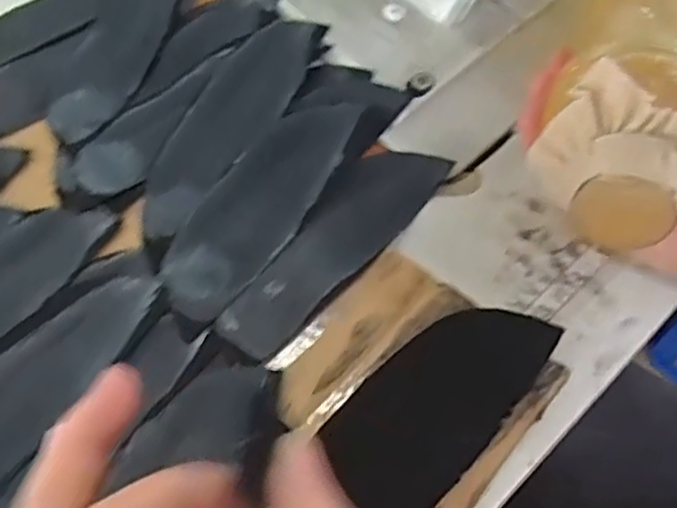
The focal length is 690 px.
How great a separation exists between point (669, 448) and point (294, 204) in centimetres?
29.4

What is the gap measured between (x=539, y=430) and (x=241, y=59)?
0.231 meters

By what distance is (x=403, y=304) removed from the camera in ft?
1.014

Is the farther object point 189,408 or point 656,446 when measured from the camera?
point 656,446

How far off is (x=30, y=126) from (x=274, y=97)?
12.6cm

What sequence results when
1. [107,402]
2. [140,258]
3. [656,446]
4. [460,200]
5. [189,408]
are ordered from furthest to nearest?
[656,446] > [460,200] > [140,258] > [189,408] > [107,402]

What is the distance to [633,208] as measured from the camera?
24.2 centimetres

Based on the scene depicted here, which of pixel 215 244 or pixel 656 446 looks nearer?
pixel 215 244

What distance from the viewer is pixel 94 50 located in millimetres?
369

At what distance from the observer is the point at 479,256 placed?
0.332 metres

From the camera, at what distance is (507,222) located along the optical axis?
1.119 feet

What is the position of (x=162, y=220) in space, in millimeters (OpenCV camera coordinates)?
(-84, -16, 324)

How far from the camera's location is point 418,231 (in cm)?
33.4

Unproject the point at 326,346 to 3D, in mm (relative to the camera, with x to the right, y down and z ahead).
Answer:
(-5, 40, 299)

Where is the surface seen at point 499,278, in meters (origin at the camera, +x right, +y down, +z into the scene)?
(0.075, 0.012, 0.325)

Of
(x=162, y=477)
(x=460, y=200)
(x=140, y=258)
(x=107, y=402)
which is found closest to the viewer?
(x=162, y=477)

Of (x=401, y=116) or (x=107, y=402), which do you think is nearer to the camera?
(x=107, y=402)

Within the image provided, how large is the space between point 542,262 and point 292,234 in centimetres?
12.0

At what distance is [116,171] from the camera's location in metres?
0.333

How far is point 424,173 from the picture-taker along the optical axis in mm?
351

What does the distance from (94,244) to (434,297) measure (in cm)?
16.0

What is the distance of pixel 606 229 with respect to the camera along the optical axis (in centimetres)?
25.2

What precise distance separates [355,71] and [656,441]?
0.303 meters
